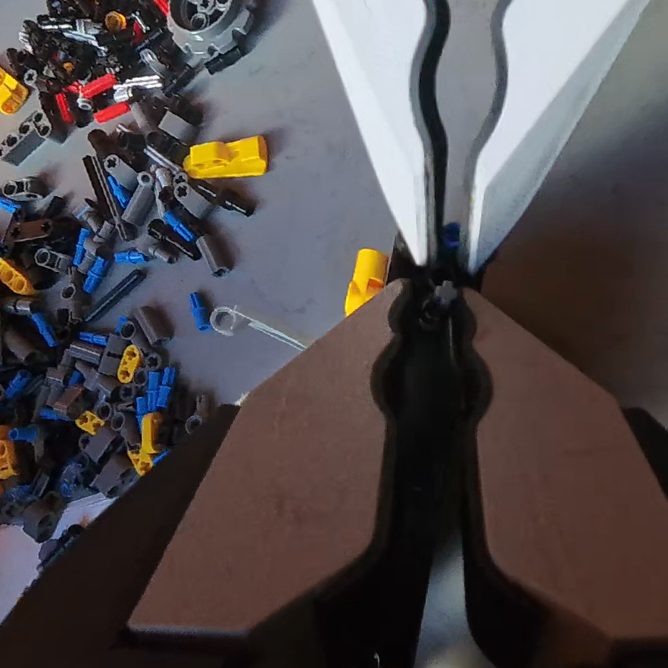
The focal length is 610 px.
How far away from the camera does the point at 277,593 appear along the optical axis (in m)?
0.069

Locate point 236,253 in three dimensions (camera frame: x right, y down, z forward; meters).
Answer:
(-0.036, -0.031, 0.251)

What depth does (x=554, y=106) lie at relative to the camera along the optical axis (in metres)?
0.108

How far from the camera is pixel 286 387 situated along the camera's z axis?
10.2cm

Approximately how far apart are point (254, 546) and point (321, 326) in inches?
6.22

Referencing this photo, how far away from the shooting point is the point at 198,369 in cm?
25.0

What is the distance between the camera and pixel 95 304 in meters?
0.277

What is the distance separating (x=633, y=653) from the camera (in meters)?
0.057

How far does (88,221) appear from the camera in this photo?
277 mm

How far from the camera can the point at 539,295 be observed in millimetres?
198

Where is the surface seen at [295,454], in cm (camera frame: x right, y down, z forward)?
(-0.5, 1.7, 8.8)

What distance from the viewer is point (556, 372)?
0.321ft

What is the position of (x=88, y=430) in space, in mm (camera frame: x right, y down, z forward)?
(-94, 39, 262)
